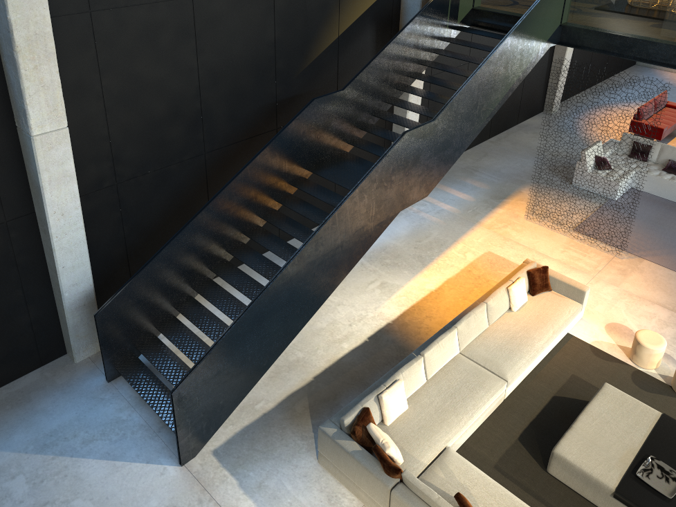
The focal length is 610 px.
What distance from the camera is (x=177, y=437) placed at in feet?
23.1

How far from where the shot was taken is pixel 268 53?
8.91 meters

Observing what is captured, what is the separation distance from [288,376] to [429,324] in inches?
90.6

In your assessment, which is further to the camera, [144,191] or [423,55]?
[423,55]

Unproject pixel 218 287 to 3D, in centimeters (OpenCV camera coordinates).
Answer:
(-168, 46, 867)

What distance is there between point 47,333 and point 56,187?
7.49 ft

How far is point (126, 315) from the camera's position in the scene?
7997mm

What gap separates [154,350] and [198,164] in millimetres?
2648

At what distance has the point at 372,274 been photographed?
34.0 ft

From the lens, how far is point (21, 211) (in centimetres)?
727

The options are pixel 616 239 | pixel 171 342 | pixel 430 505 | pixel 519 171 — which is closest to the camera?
pixel 430 505

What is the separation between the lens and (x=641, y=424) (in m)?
7.43

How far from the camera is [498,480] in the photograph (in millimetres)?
7248

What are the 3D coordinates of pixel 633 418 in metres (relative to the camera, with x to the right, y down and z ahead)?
(3.45, 1.90, 7.50)

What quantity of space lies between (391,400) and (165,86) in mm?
4901

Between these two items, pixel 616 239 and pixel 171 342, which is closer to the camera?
pixel 171 342

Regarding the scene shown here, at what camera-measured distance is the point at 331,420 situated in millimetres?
7105

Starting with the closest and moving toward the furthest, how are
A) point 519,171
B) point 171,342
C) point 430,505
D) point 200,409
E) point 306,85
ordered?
point 430,505 < point 200,409 < point 171,342 < point 306,85 < point 519,171

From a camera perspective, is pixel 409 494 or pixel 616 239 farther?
pixel 616 239

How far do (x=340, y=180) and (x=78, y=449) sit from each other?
4.79m

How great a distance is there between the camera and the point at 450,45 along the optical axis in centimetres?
1229

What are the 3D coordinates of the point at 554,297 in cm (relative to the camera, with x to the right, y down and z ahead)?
(325, 64, 934)

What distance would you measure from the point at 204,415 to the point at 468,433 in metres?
3.08
